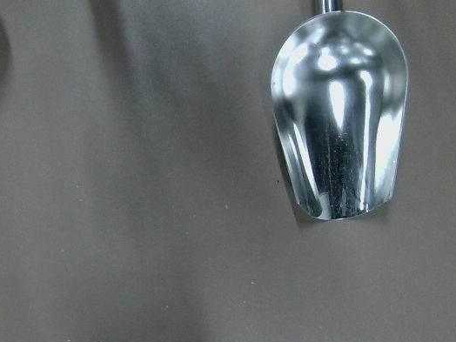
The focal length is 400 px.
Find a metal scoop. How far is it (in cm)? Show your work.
Pixel: (340, 70)
Opposite edges: (273, 102), (402, 118)
Apparent span = sqrt((402 - 273)^2 + (118 - 102)^2) = 130 px
Real span ≈ 9.1 cm
Depth = focal length * real span / apparent span = 400 * 9.1 / 130 = 28.0 cm
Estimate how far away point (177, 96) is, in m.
0.33
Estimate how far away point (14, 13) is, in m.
0.35
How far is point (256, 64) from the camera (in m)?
0.33
